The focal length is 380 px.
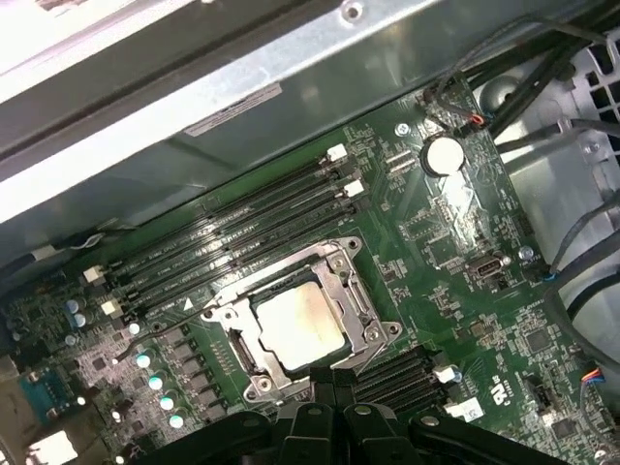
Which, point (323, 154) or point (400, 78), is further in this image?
point (323, 154)

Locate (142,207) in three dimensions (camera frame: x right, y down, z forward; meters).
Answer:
(-0.089, -0.016, 0.203)

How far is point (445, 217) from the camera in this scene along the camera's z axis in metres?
0.222

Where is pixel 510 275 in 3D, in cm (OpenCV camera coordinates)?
(11.8, 2.3, 22.5)

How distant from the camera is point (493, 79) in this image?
23.0cm

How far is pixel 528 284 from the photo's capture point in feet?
0.740

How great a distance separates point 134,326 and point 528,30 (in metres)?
0.275

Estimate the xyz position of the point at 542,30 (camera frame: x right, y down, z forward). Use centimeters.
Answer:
(13.3, -11.8, 21.6)

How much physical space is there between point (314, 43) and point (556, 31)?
223 mm

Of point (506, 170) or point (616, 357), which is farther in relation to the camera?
point (616, 357)

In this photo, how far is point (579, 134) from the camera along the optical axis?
0.749ft

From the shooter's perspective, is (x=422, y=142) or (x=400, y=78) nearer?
(x=400, y=78)

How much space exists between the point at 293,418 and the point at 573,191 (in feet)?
0.731

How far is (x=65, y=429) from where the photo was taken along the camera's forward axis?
20.8 centimetres

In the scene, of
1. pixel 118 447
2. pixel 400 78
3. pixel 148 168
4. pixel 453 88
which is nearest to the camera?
pixel 148 168

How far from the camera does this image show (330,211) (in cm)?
21.9

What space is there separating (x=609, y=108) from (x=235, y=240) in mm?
223

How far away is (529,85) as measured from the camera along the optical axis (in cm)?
22.1

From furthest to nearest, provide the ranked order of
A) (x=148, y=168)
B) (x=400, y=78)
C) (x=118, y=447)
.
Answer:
(x=118, y=447) > (x=400, y=78) > (x=148, y=168)

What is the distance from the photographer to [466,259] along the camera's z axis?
224 millimetres

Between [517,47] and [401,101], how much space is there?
0.081 m

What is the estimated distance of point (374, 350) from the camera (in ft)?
0.746

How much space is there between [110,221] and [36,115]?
0.143 m
